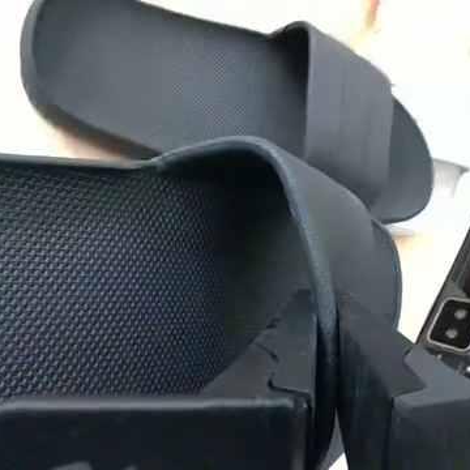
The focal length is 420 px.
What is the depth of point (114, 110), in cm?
20.0
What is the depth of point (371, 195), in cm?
24.0
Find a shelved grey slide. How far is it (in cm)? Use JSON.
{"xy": [154, 80], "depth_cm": 20.9}
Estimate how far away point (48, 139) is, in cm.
21.2
